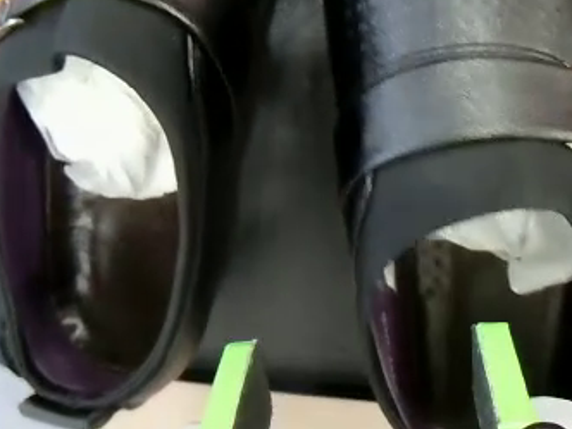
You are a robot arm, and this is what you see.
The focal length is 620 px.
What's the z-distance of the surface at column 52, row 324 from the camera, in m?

Maybe 0.192 m.

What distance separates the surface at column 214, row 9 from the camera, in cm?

I'd say 14.8 cm.

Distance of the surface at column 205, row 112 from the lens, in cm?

Estimated at 15.2 cm.

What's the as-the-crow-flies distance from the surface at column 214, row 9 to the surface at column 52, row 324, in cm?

Best guess: 11.2 cm.

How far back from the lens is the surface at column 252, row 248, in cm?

The surface at column 252, row 248 sits about 25.1 cm away.

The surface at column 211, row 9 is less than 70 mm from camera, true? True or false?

false

